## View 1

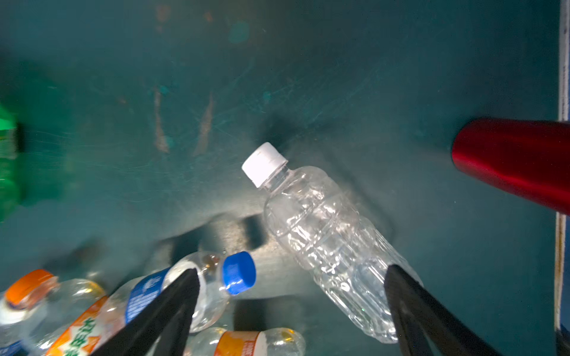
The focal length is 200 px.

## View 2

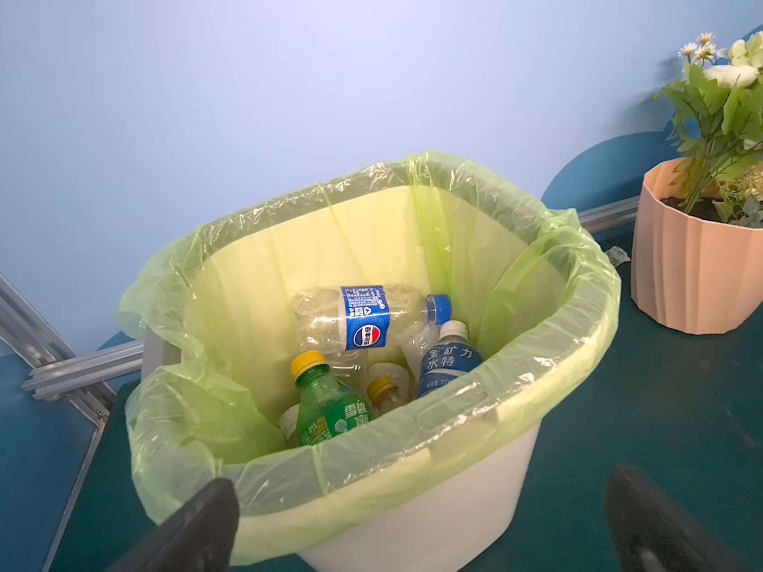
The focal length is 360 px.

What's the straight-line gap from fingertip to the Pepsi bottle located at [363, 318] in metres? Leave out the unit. 0.250
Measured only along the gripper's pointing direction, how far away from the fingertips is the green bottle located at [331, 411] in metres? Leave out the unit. 0.152
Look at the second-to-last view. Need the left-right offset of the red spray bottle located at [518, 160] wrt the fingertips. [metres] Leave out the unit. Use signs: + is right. +0.142
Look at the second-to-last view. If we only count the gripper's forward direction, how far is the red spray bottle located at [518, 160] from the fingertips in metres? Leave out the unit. 0.044
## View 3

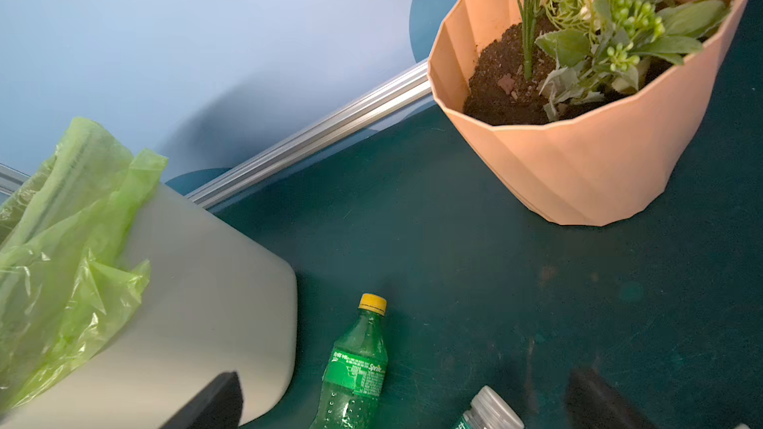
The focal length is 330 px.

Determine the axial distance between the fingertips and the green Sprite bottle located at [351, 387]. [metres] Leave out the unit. 0.154
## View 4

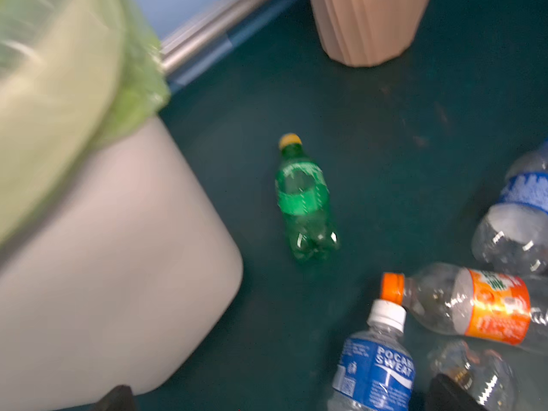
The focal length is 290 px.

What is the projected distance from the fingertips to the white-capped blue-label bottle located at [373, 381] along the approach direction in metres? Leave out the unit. 0.097
